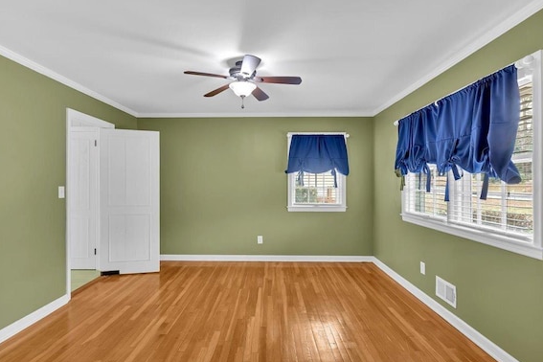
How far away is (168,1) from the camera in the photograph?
76.1 inches

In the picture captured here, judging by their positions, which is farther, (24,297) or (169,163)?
(169,163)

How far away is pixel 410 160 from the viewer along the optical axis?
11.6ft

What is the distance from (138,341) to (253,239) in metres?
2.61

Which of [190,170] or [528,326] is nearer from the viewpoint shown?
[528,326]

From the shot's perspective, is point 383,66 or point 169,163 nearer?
point 383,66

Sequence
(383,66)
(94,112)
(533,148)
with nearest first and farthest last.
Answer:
(533,148) < (383,66) < (94,112)

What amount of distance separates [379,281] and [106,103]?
4619 mm

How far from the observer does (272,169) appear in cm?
494

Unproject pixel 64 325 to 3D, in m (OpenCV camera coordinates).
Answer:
(-2.03, 1.41, 2.76)

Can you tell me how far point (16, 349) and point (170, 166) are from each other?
122 inches

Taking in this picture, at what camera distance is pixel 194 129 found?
4.94 m

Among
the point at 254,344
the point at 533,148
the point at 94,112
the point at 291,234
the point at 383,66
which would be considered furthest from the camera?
the point at 291,234

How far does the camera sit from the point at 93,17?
2108mm

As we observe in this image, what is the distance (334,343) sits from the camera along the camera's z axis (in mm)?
2459

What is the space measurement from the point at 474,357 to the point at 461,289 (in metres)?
0.59

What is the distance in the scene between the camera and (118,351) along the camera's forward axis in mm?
2321

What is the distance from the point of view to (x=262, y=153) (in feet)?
16.2

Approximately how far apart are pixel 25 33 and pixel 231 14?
1.71 metres

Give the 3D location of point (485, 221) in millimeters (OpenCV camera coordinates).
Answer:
(1814, 348, 2476)

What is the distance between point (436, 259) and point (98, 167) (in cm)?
459

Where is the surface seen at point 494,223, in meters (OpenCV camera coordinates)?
(1.81, 0.35, 2.36)

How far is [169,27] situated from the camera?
2237mm
